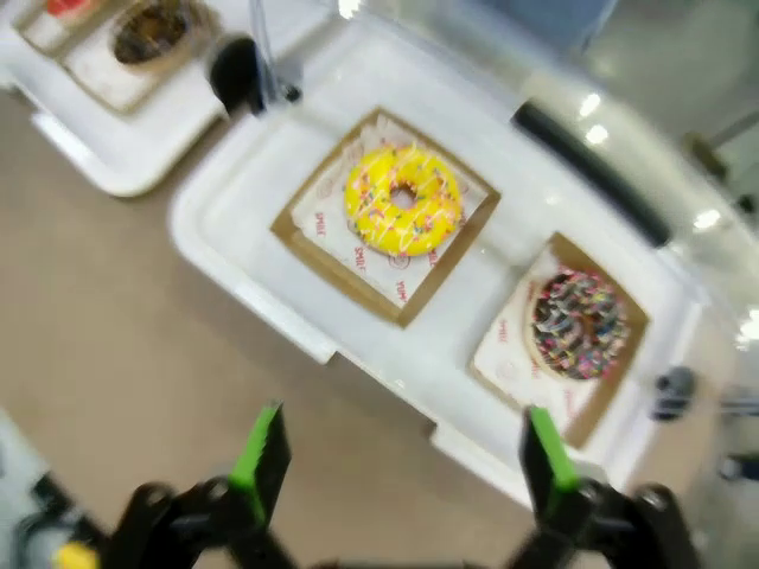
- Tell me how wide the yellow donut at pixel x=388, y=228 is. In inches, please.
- 4 inches
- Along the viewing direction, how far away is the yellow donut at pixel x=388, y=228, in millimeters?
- 320 millimeters
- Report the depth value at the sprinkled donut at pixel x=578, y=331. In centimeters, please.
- 32 centimeters
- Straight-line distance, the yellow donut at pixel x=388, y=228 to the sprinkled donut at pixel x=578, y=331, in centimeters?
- 17 centimeters
